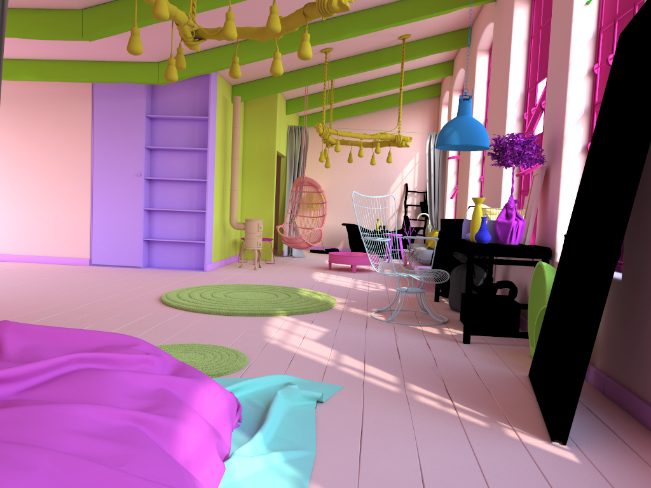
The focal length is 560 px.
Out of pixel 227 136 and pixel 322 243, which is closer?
pixel 227 136

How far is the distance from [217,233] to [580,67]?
6190 mm

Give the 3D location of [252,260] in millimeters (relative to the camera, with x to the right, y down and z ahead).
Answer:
(-1394, 186, 10800)

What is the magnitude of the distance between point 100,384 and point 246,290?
4.54 meters

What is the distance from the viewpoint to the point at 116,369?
228 cm

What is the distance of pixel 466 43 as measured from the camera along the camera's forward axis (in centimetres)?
926

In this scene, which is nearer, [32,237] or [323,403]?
[323,403]

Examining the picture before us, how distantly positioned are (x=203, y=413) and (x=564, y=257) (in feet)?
8.01

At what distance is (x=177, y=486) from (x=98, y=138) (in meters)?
7.92

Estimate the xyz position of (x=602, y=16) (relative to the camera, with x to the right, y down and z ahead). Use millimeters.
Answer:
(2127, -1796, 4331)

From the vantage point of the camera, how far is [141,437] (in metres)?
1.82

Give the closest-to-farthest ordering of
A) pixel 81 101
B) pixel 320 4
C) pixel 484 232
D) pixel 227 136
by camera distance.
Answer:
pixel 320 4 → pixel 484 232 → pixel 81 101 → pixel 227 136

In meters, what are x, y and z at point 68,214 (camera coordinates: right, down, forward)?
(-3.99, -0.56, 8.76)

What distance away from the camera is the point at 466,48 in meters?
9.63

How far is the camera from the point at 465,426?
2.79m

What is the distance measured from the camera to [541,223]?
16.1 feet

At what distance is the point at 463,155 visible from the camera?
9467 mm

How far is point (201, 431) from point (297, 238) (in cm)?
782

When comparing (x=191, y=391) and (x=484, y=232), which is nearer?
(x=191, y=391)

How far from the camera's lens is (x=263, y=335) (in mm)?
4577

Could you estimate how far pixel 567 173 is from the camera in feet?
14.7

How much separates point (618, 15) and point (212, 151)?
6030 mm

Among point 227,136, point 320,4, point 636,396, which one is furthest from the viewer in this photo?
point 227,136
